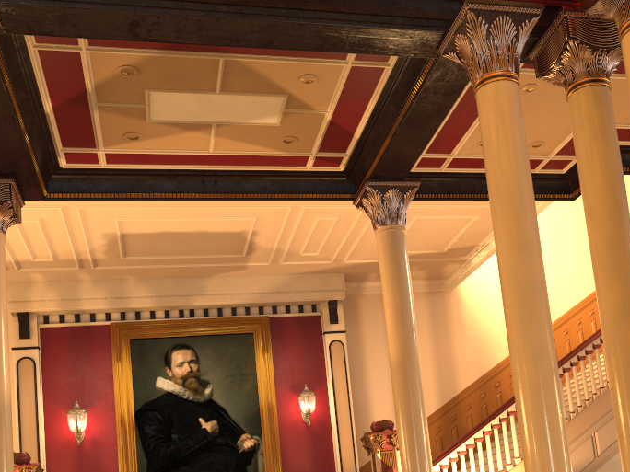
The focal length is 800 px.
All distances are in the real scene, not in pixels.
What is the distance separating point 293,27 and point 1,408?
14.8 feet

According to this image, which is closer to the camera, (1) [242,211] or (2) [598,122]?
(2) [598,122]

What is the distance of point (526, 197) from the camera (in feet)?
20.2

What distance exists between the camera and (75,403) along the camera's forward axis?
505 inches

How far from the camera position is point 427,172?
397 inches

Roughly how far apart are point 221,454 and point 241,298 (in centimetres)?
258

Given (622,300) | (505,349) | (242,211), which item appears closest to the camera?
(622,300)

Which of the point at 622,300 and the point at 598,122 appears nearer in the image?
the point at 622,300

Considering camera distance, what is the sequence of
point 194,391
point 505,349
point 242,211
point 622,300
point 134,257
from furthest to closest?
point 505,349 > point 194,391 > point 134,257 > point 242,211 > point 622,300

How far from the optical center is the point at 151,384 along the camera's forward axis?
13122 mm

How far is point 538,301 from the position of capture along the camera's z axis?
5.87 m

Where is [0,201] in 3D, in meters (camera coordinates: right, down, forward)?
(-3.09, -0.29, 8.58)

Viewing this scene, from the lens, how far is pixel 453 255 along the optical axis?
44.7 ft

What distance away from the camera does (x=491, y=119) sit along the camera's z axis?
6.41 m

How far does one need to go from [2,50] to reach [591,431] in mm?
8171

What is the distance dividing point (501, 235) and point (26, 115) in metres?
4.53

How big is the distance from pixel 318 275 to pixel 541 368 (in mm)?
8377

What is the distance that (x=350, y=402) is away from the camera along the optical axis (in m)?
13.5

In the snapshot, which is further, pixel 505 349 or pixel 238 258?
pixel 505 349

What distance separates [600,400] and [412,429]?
3476 millimetres

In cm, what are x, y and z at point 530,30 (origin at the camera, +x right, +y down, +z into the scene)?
(168, -160, 663)

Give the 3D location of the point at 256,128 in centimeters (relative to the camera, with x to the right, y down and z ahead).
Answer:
(-61, -107, 879)

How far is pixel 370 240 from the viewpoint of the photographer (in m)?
12.6
